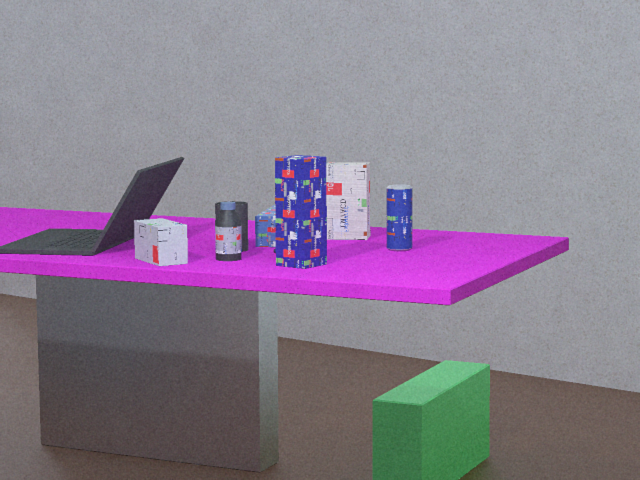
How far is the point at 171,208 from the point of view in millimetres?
7483

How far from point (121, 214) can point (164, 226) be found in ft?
0.65

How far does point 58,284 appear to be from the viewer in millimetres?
5255

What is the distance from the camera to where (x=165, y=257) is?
3169mm

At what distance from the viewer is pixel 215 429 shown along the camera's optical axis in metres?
5.07

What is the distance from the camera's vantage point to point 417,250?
3355mm

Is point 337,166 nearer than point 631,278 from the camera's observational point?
Yes

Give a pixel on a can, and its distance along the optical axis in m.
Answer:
[399, 217], 3.329 m

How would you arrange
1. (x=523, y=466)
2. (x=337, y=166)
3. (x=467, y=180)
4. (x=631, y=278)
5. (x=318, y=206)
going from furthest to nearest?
(x=467, y=180), (x=631, y=278), (x=523, y=466), (x=337, y=166), (x=318, y=206)

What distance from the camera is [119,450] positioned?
5237 millimetres

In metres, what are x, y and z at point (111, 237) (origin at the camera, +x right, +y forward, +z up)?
(-0.433, 3.366, 0.005)

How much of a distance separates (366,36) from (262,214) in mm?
3340

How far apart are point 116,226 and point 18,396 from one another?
9.409 feet

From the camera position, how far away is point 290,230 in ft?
10.27

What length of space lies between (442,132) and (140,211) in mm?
3156

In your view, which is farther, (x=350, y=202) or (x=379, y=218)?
(x=379, y=218)

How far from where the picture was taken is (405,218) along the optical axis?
3.33 metres

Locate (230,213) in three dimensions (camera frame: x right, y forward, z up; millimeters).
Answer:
(-178, 3220, 53)
